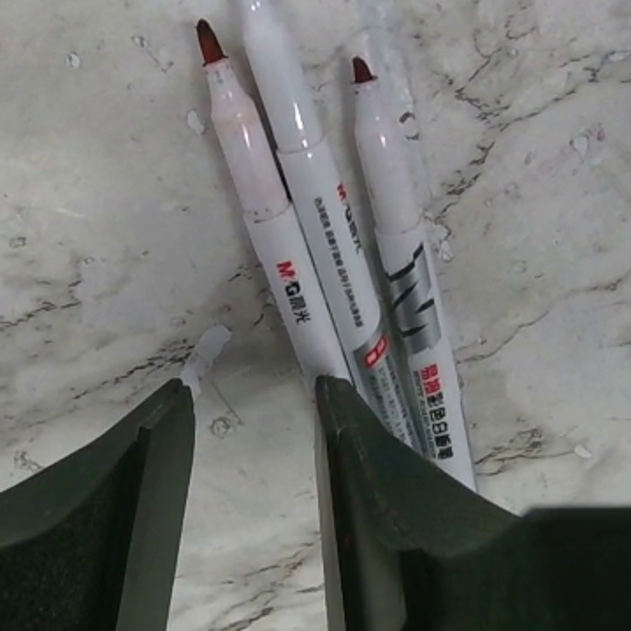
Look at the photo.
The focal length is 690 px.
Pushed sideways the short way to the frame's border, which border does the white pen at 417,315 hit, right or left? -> right
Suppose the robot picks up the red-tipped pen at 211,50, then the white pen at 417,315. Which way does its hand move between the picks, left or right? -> right
